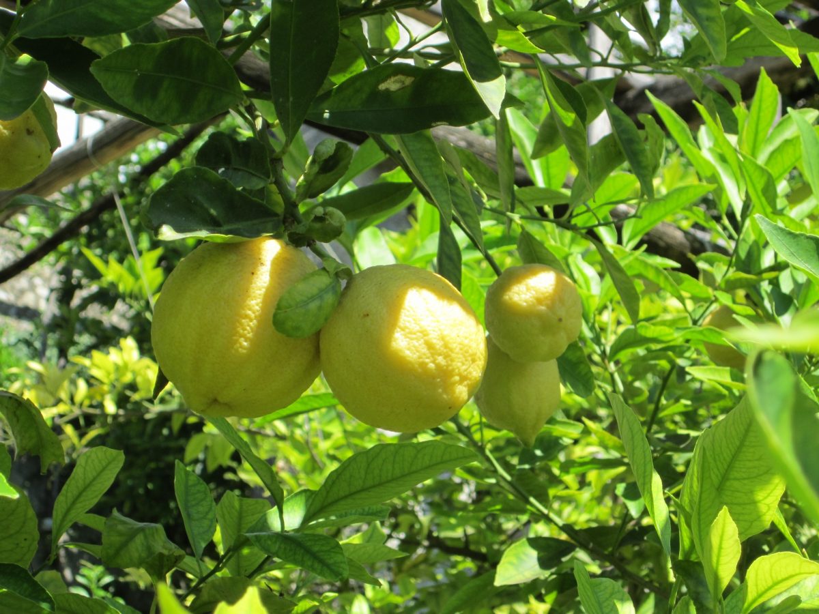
i need the depth for the lemon at (233, 330)
Roughly is fine. Say it as you would aloud.
twenty-three inches
Camera distance of the cluster of lemon at (364, 340)? Roughly is fine. Say it as you would aloud.
twenty-three inches
Determine the distance from the spot at (456, 330) to the lemon at (233, 330). Roughly is fine. Say it as you would aloud.
four inches
depth from camera for the spot at (294, 106)
Roughly is fine. Say it as you would aloud.
twenty-four inches
distance from the green leaf at (398, 99) to the cluster of lemon at (364, 340)? Roughly is fine. Say it as you would aloud.
five inches
Less than 10 inches between the lens and the green leaf at (398, 99)?
no
Please report the distance between the lens and the spot at (456, 330). Roughly is fine. Say it as you would aloud.
twenty-four inches
